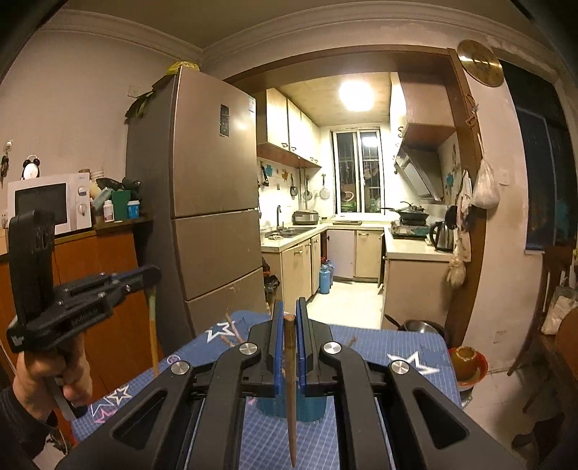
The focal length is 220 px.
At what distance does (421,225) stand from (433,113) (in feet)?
3.383

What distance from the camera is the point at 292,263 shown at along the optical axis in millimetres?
1946

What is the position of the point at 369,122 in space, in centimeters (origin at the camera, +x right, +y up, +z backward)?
(122.9, 186.5, -283.4)

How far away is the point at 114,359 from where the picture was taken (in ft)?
2.252

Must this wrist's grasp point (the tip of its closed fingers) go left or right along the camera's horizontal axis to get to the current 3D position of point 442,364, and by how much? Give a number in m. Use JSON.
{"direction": "right", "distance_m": 0.415}

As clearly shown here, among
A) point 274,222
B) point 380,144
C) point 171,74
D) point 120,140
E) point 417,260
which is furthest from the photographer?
point 380,144

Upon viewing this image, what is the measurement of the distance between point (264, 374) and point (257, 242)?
1.224 meters

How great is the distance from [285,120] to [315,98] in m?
0.506

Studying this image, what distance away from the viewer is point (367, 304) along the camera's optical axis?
2319mm

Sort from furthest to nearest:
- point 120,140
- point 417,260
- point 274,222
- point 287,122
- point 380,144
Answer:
point 380,144
point 274,222
point 287,122
point 417,260
point 120,140

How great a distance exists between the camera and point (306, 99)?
215.3cm

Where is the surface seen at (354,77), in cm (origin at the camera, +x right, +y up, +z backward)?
(63.0, 159.0, -158.1)

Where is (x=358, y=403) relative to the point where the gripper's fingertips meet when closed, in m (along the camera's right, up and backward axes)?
(0.020, -0.010, 0.078)

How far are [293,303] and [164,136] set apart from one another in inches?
66.97

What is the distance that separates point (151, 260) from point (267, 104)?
1613 mm

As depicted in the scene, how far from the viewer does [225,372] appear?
0.066 m

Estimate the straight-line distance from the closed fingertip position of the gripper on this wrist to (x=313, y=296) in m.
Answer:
2.585

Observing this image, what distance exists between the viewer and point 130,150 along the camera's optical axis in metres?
0.980

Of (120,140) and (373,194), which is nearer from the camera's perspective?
(120,140)

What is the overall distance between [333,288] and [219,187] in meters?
2.245

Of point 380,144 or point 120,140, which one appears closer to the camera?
point 120,140

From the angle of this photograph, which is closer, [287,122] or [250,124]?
[250,124]

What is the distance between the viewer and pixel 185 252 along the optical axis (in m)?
0.842

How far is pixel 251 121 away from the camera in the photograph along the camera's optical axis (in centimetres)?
113.0

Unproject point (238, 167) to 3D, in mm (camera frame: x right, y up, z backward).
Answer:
(-257, 406, -1082)

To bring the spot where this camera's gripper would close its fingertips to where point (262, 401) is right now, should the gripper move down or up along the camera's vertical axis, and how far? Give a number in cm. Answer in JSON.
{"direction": "down", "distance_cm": 26.9}

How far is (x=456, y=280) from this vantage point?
40.66 inches
